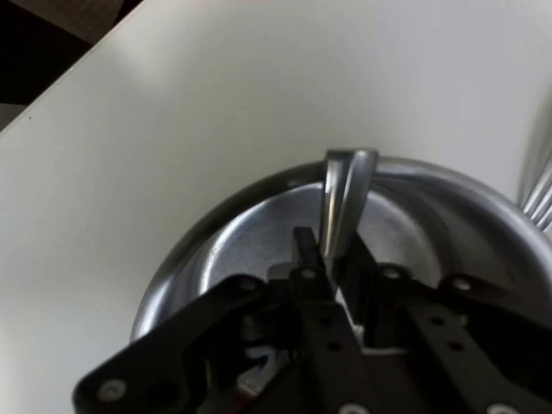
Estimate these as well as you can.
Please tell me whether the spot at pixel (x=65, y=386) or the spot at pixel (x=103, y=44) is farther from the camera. the spot at pixel (x=65, y=386)
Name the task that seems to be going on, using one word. Grasping
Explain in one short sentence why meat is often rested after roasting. Resting lets the meat hold on to more of its juices when it is cut.
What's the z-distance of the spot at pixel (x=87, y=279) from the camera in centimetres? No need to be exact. 22 centimeters
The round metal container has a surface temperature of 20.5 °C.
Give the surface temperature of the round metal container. 20.5 °C
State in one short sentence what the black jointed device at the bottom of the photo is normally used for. It is used to grip and move objects.
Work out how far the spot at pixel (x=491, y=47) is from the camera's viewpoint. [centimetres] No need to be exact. 21 centimeters
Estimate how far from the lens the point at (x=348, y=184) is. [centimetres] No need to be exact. 14 centimeters
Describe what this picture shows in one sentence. A black gripper holds shiny metal utensil handles over a round stainless steel bowl or pan on a white surface.
